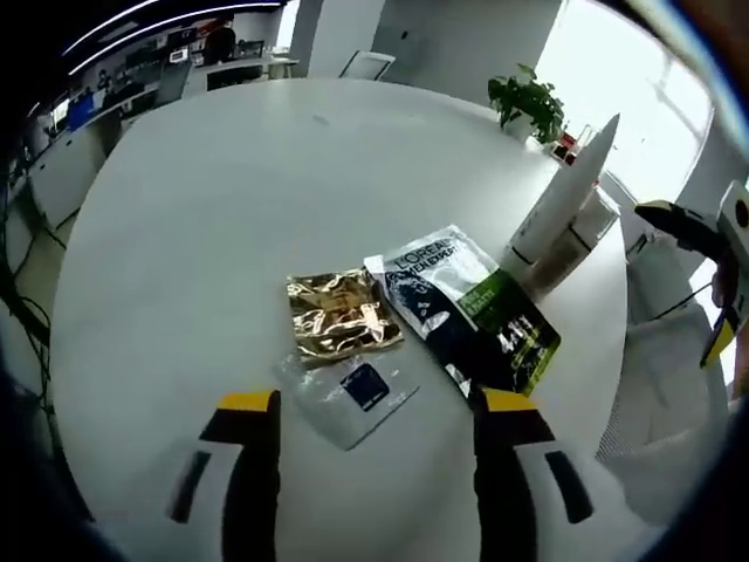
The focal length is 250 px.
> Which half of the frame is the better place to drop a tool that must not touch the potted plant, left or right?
left
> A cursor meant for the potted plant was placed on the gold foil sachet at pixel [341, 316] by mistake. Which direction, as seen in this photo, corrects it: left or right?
right
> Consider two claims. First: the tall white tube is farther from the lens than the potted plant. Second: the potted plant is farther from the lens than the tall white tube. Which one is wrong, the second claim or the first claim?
the first claim
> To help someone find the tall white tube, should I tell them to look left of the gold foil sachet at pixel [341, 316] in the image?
no
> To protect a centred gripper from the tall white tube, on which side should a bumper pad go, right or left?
right
